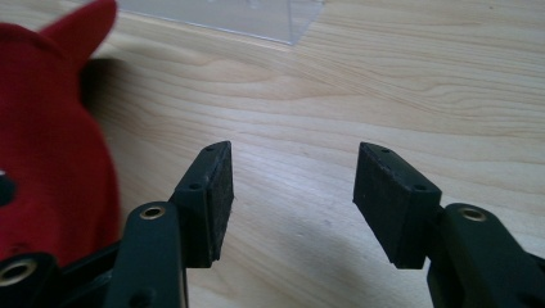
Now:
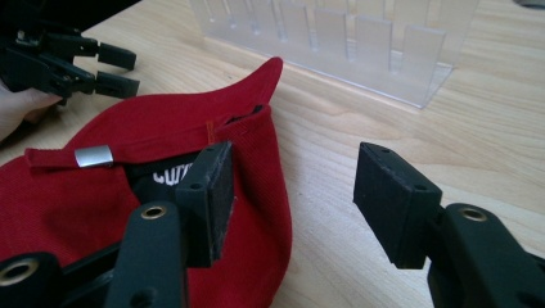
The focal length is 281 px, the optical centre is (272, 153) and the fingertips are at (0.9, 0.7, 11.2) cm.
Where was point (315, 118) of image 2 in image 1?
[181, 71]
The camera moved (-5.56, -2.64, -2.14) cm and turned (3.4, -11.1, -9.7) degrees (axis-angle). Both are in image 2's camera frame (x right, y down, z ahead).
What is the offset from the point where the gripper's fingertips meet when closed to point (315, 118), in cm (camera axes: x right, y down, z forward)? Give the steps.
Same point in image 1: (181, 71)
Lens distortion: small
Corrected for the turn = (181, 71) rotated by (-3.4, 11.1, 9.7) degrees = (252, 83)
Disparity in x = 252 - 315 = -63 px
Pixels from centre = 252 - 272 = -20 px
Depth = (focal length * move right - pixels from centre * move ahead) / disparity = (281 * (-5.56) - (-20) * (-2.14)) / (-63) = (-1562.36 - 42.8) / (-63) = -1605.16 / (-63) = 25.5 cm
Right of the camera = (x - centre x) * depth / focal length = (315 - 272) * 25.5 / 281 = 3.9 cm
Down from the camera = (y - centre y) * depth / focal length = (118 - 153) * 25.5 / 281 = -3.2 cm
Offset = (right, down, depth) - fingertips = (3.9, -3.2, 25.5) - (0.9, 0.7, 11.2) = (3.0, -3.9, 14.3) cm
Between the fingers? no
